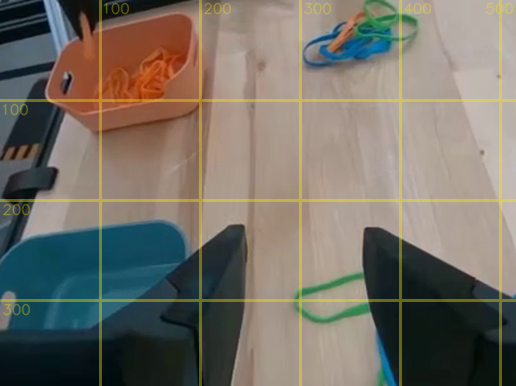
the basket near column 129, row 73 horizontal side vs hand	Left
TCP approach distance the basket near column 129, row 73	15 inches
